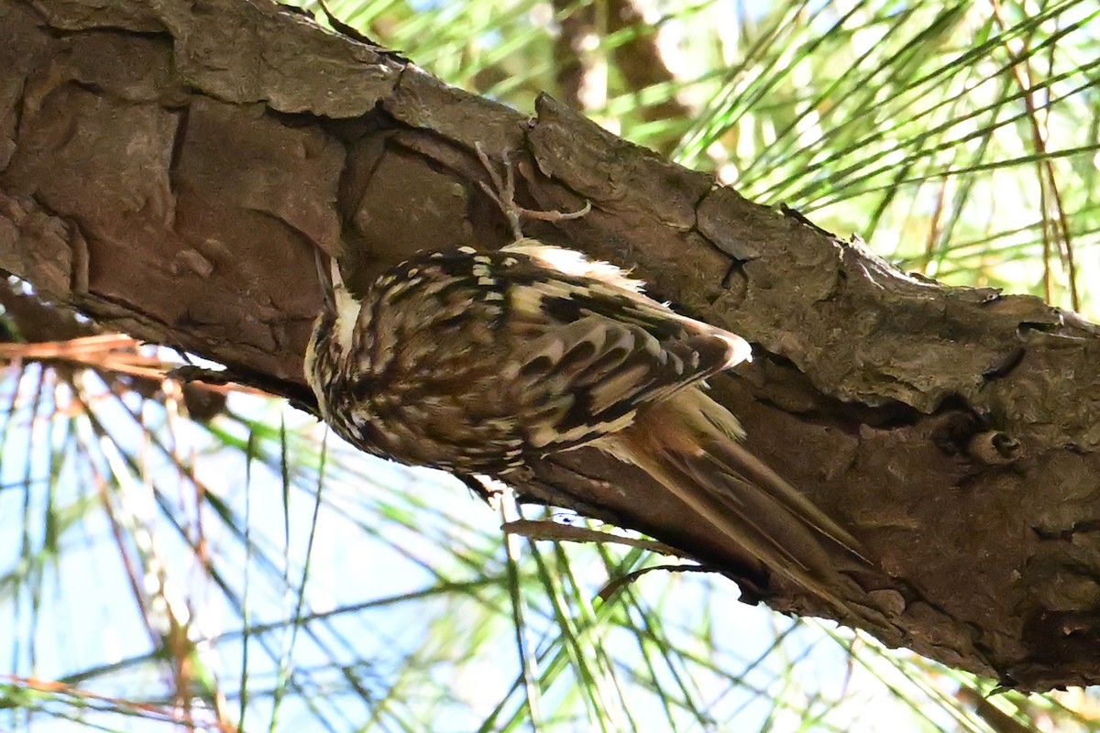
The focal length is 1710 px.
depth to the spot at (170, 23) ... 33 cm
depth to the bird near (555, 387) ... 33 cm
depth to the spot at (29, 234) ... 33 cm
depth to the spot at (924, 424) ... 31 cm
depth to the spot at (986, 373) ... 30 cm
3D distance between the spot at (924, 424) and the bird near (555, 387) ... 7 cm
